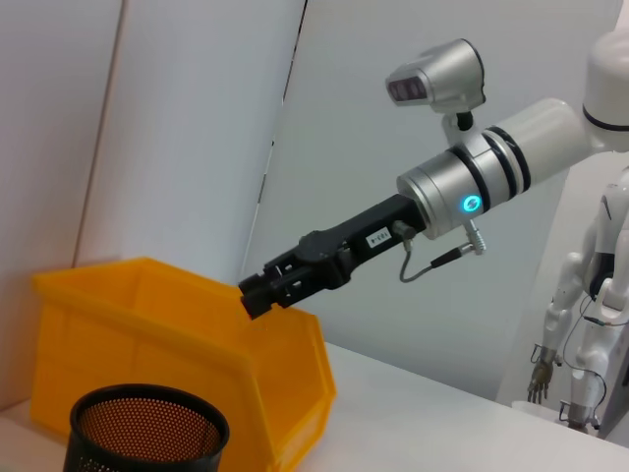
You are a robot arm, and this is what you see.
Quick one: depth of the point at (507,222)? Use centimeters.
79.0
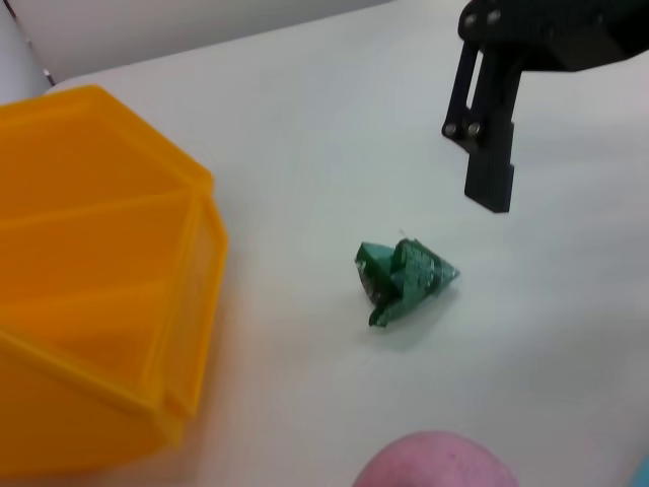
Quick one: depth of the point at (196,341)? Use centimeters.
27.1
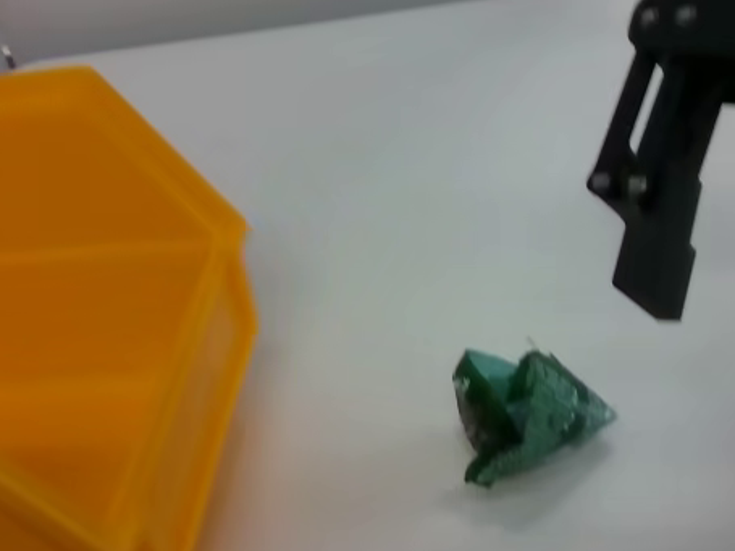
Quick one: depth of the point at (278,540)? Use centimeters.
29.7
